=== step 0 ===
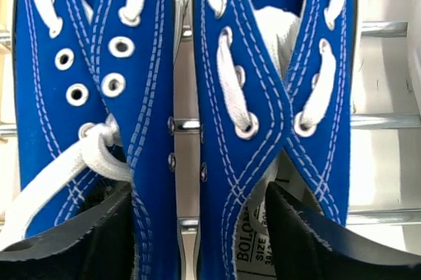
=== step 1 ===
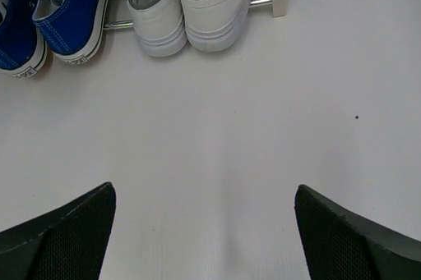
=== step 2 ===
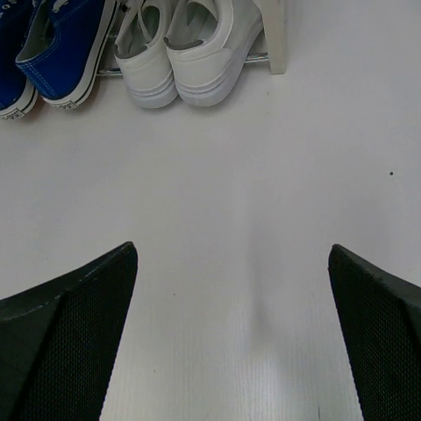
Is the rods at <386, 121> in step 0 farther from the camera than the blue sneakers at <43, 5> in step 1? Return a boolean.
False
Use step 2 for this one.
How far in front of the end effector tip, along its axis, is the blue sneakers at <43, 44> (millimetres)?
337 mm.
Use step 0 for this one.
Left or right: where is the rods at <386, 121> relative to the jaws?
Right.
